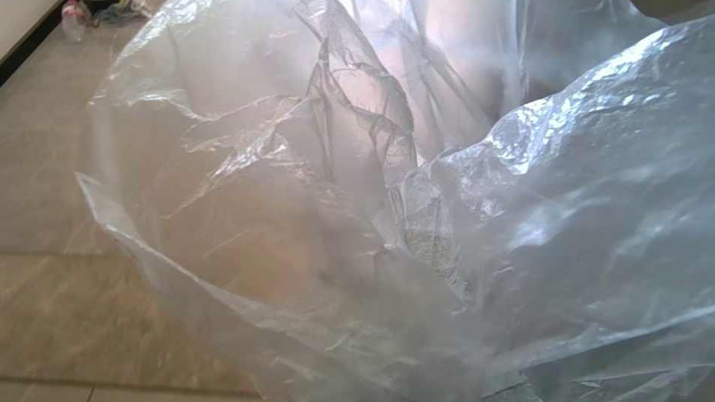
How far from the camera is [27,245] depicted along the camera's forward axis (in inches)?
36.13

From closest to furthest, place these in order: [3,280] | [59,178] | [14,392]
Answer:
[14,392] → [3,280] → [59,178]

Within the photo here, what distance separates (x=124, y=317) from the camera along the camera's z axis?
803mm

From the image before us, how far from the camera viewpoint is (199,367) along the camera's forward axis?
73.8cm

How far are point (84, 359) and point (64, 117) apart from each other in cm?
71.4

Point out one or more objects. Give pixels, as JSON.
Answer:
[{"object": "clear crinkly trash bag", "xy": [348, 204]}]

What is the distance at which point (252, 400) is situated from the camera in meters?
0.696

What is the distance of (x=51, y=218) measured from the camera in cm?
96.7

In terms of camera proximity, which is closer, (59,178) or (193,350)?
(193,350)

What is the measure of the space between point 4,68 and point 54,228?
0.671 m

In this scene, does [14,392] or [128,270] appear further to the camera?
[128,270]

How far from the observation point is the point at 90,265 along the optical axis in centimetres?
88.2

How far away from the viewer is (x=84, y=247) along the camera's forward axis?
91.1 centimetres

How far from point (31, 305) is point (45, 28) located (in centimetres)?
105.3

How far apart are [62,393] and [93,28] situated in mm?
1223

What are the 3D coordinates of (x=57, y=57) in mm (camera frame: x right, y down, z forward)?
(-876, -419, 1413)

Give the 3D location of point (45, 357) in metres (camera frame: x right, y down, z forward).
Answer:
(-0.504, 0.252, 0.755)

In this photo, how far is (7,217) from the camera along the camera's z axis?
971 millimetres
